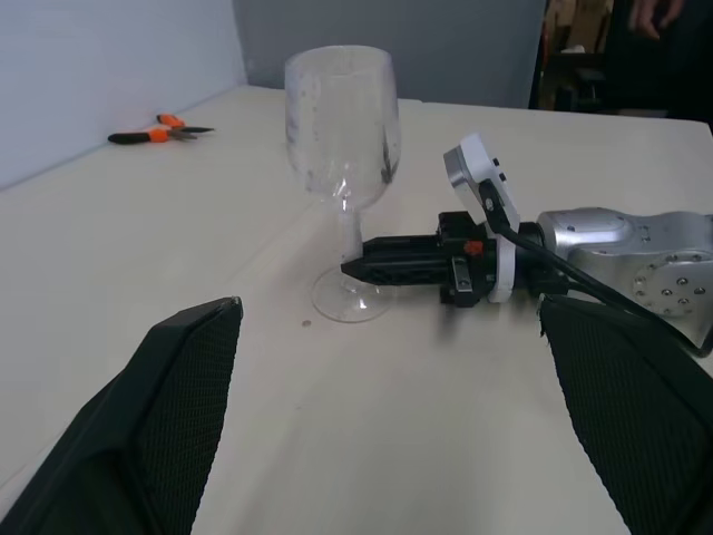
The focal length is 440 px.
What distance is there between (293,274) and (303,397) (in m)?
0.128

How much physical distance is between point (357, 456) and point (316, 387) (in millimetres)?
56

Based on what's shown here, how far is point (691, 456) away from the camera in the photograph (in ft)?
0.198

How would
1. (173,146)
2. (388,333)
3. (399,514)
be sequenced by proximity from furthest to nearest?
1. (173,146)
2. (388,333)
3. (399,514)

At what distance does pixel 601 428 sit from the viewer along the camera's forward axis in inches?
3.20

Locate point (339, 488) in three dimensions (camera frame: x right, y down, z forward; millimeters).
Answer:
(-11, 119, 235)

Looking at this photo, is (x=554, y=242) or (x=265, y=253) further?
(x=265, y=253)

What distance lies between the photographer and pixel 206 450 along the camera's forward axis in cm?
8.0

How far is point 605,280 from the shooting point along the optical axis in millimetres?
279

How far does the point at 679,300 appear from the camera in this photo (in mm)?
271

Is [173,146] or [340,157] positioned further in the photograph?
[173,146]

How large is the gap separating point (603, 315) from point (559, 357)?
1.8 centimetres

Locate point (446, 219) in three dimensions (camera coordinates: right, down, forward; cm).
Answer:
(6.4, -3.6, 32.2)

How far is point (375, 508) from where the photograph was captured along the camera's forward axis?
226 millimetres

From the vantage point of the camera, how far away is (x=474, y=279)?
0.292 meters

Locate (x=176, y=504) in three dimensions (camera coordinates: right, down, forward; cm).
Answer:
(-2.9, 3.7, 6.8)

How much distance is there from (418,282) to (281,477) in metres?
0.157

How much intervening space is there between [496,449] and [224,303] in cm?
20.9

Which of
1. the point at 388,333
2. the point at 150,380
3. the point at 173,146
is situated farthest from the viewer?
the point at 173,146

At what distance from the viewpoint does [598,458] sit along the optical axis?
0.082 m

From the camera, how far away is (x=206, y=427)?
8.0cm

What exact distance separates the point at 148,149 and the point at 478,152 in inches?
22.08

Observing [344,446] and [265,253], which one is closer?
[344,446]
